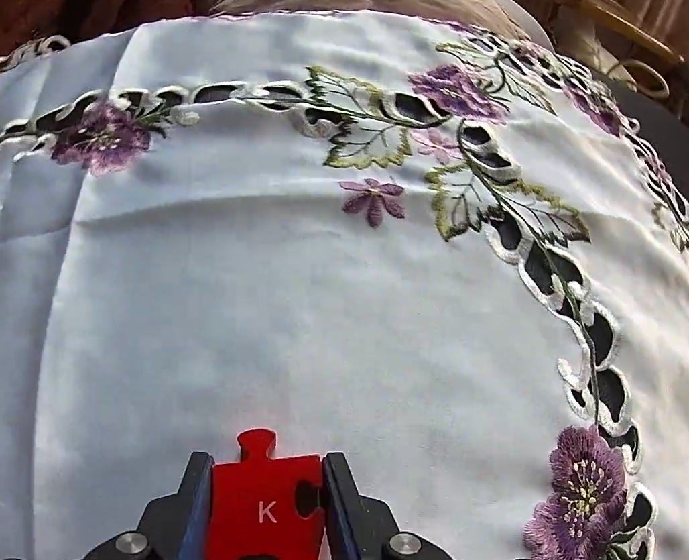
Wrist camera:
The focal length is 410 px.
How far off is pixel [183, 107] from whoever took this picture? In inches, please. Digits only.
7.7
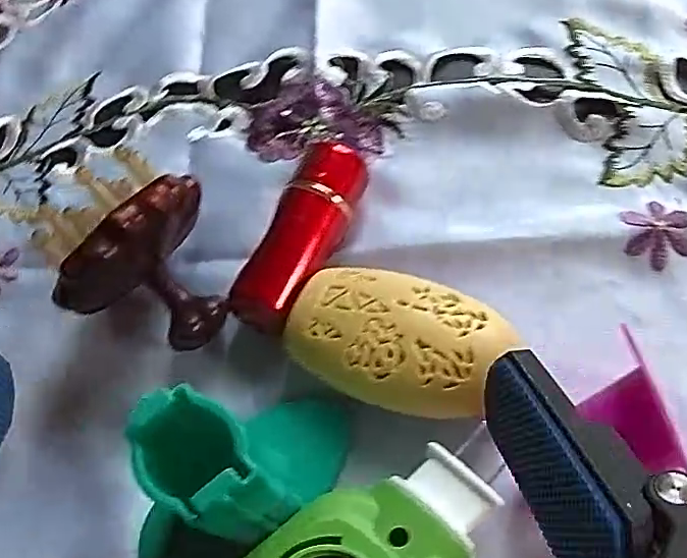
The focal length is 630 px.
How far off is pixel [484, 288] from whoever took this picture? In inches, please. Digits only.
8.2
